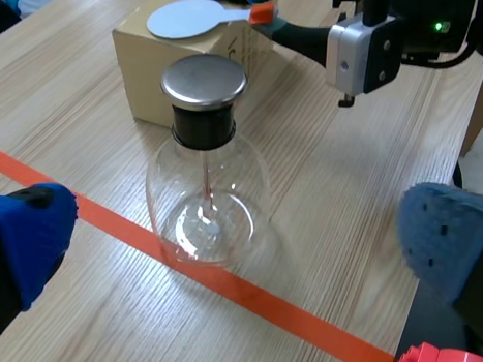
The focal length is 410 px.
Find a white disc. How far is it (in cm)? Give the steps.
Location: (189, 18)
Endpoints: (148, 28), (224, 9)
Apparent size = √((224 − 148)² + (28 − 9)²) = 78 px
Real size ≈ 7.0 cm
Depth = focal length × real size ÷ apparent size = 410 × 7.0 ÷ 78 = 36.8 cm
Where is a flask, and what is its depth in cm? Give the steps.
Location: (206, 180)
Endpoints: (152, 160), (263, 160)
Apparent size = 263 − 152 = 111 px
Real size ≈ 7.9 cm
Depth = focal length × real size ÷ apparent size = 410 × 7.9 ÷ 111 = 29.2 cm
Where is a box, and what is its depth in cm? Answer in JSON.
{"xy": [144, 54], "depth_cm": 36.3}
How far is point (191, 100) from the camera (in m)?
0.22
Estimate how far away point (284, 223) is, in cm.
34.4
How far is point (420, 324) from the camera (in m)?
0.29
